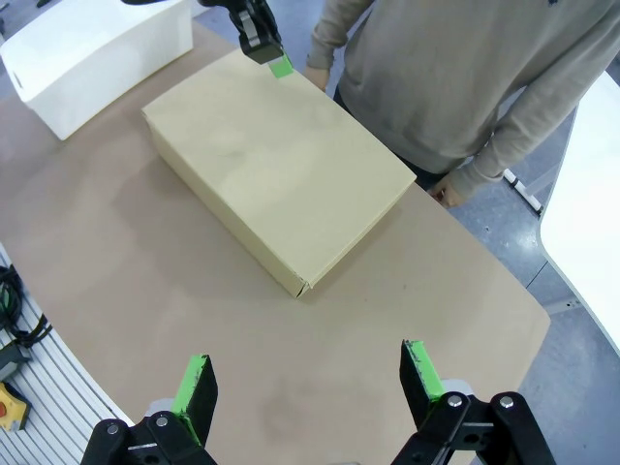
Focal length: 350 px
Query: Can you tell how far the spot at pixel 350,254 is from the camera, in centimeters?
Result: About 54.2 centimeters from the camera.
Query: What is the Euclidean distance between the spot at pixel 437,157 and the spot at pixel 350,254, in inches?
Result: ~13.1 inches
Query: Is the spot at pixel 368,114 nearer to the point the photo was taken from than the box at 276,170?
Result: no
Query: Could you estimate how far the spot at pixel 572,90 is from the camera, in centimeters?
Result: Roughly 39.1 centimeters from the viewpoint.
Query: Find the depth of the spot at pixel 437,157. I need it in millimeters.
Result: It's roughly 704 millimeters from the lens.
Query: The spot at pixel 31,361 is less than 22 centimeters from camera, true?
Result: no
